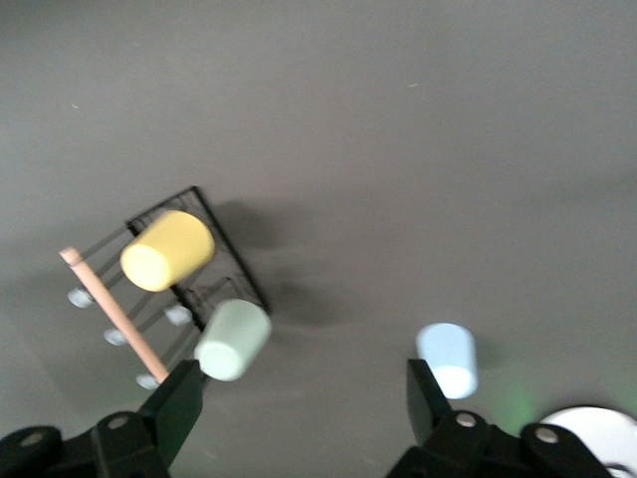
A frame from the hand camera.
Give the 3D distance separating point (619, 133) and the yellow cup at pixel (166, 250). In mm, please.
Estimated: 524 mm.
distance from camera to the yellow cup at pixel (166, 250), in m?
0.428 m, roughly.
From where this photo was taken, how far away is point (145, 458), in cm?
Looks like 8.8 cm.
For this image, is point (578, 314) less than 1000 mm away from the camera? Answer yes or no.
yes
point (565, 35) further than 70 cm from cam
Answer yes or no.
no
